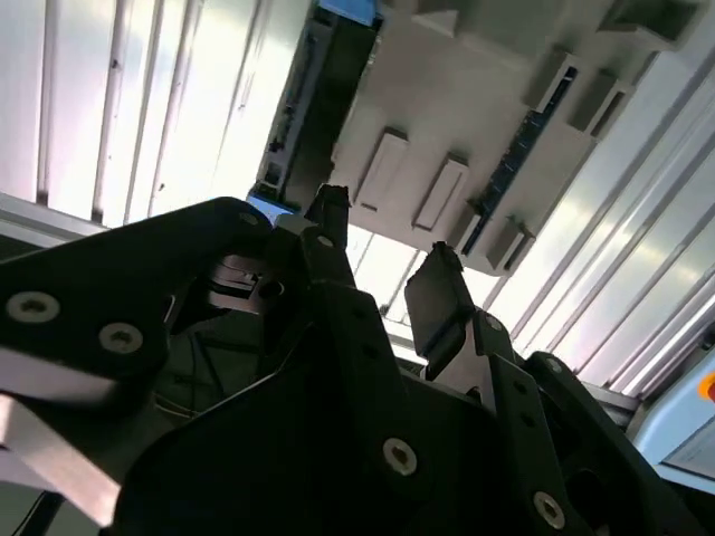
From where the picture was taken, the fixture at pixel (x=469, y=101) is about 28.9 centimetres away.
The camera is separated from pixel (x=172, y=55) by 28.2 centimetres.
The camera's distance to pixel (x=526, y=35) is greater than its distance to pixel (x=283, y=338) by 16.9 centimetres.
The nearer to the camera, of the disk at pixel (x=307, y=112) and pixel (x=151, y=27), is the disk at pixel (x=307, y=112).
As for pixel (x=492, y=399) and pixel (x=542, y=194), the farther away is pixel (x=542, y=194).
